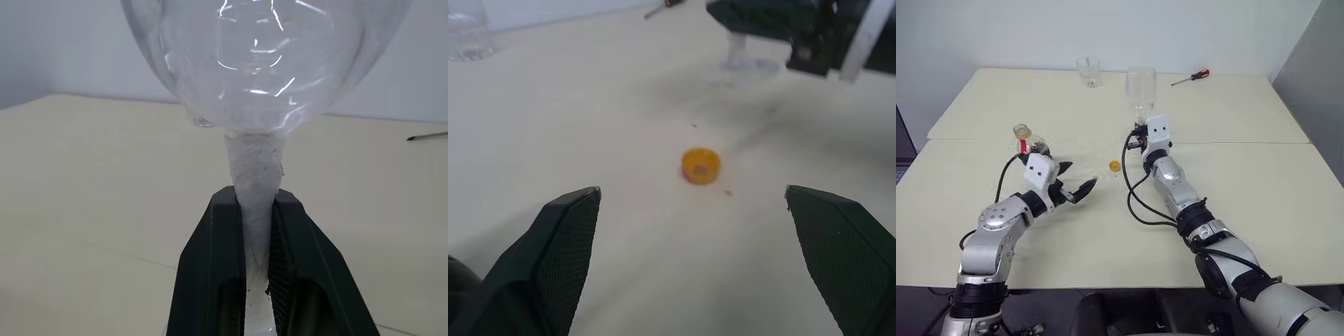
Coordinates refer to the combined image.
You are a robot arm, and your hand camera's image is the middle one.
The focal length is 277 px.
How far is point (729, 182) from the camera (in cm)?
20.2
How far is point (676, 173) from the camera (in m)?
0.210
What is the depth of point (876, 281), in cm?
6.0
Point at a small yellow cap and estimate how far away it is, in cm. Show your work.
Pixel: (701, 165)
Edge pixels: (681, 166), (720, 166)
Apparent size = 720 - 681 = 39 px
Physical size ≈ 2.9 cm
Depth = focal length · physical size / apparent size = 277 · 2.9 / 39 = 20.6 cm
